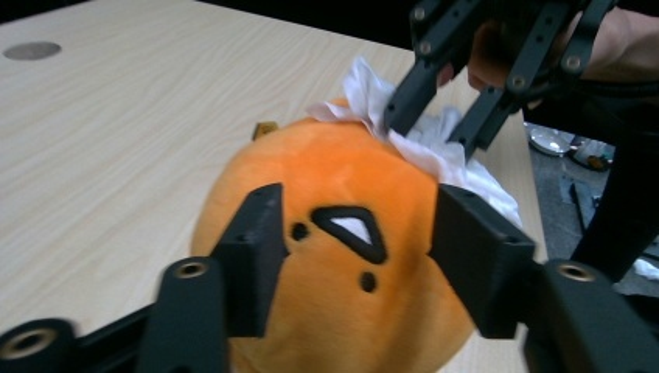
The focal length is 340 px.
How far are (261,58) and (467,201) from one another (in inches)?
14.52

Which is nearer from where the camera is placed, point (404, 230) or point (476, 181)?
point (404, 230)

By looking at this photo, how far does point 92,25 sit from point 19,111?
200mm

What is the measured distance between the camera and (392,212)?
0.124 m

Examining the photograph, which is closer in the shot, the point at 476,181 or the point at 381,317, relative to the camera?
the point at 381,317

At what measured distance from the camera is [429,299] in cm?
10.6

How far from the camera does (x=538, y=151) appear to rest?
4.951 ft

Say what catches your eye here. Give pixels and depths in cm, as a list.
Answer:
- tissue (442, 156): 14.0 cm

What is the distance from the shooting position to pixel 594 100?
33.6 centimetres

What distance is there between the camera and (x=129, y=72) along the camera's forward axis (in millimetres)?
344

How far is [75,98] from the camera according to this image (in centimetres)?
30.1

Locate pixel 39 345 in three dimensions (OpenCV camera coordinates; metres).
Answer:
(-0.044, 0.024, 0.051)

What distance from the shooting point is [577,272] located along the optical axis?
0.064 m

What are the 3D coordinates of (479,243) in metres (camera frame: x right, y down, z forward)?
(0.034, 0.013, 0.075)

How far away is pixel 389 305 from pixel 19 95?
364 mm

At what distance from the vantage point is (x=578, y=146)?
58.33 inches

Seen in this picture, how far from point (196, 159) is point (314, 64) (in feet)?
0.682

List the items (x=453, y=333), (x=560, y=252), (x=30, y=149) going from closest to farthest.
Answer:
(x=453, y=333) → (x=30, y=149) → (x=560, y=252)
